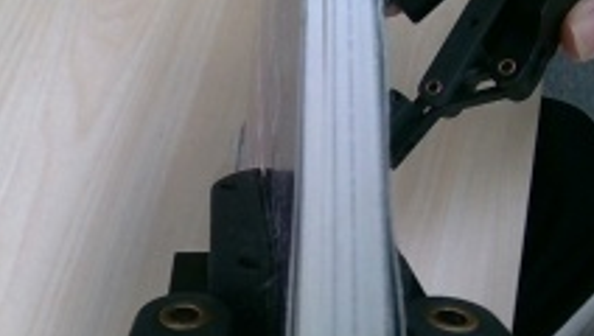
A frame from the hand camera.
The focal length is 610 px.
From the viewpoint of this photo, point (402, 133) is 0.22 meters away.
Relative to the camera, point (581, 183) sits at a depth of 0.39 meters.
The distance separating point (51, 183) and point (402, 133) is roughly 0.20 meters.
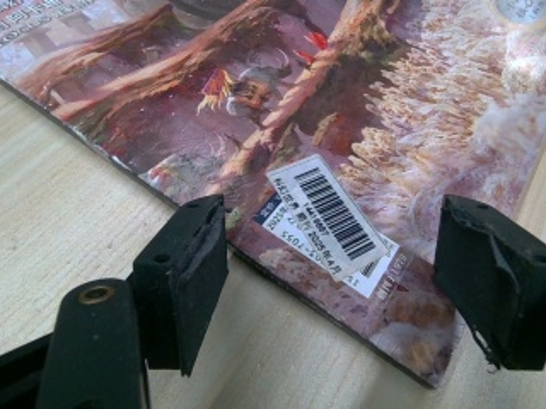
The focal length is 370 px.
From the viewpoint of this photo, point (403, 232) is 0.11 meters away.
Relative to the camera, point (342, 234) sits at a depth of 0.11 meters.
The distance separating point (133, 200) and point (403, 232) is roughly 0.08 meters.
